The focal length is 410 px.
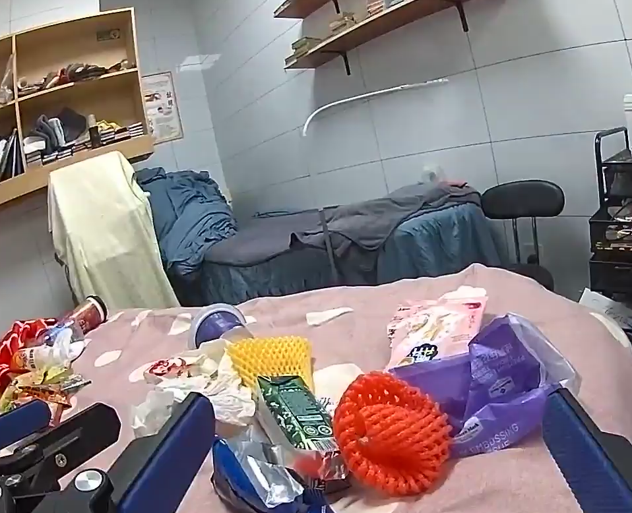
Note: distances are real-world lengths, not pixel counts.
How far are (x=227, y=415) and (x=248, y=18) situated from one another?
2.731m

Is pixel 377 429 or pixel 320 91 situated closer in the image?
pixel 377 429

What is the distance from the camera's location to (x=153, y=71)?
9.446 ft

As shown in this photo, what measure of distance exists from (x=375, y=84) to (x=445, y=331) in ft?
5.380

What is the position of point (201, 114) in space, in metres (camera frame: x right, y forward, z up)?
(-0.972, 3.139, 1.171)

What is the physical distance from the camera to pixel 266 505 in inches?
7.95

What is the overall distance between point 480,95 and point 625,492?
158.1cm

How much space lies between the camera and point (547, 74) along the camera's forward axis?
113.6 centimetres

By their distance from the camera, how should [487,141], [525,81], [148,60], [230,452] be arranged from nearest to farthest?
[230,452]
[525,81]
[487,141]
[148,60]

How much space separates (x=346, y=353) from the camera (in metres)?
0.457

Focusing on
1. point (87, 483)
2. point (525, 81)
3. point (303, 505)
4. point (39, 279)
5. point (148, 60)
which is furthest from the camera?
point (148, 60)

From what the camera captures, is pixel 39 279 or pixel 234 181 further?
pixel 234 181

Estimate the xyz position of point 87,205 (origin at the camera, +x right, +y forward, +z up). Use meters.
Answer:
(-1.029, 1.601, 0.238)

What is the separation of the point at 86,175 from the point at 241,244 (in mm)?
832

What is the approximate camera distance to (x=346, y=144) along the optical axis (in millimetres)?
2050

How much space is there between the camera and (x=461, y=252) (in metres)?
1.251

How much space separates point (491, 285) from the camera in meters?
0.486

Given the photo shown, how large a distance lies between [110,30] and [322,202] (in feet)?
5.689

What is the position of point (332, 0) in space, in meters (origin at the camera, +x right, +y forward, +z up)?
(0.037, 1.781, 1.305)

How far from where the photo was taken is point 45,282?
1861mm

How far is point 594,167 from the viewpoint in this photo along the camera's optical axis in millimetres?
1107

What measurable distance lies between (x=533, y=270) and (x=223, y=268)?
129.3 centimetres

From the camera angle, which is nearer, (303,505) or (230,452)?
(303,505)
